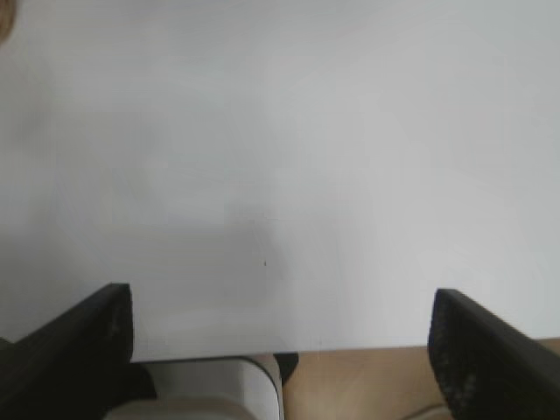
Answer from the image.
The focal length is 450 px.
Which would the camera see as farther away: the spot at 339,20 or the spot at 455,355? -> The spot at 339,20
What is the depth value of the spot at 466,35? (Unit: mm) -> Around 298 millimetres
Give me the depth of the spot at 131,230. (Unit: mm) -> Around 282 millimetres
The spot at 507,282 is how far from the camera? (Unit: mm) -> Around 280 millimetres
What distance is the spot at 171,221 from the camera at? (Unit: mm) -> Around 284 millimetres
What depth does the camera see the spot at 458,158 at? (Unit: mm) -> Around 288 millimetres
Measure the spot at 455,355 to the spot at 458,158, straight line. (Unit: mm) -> Around 203 millimetres
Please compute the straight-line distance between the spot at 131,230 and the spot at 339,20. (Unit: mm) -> Around 192 millimetres
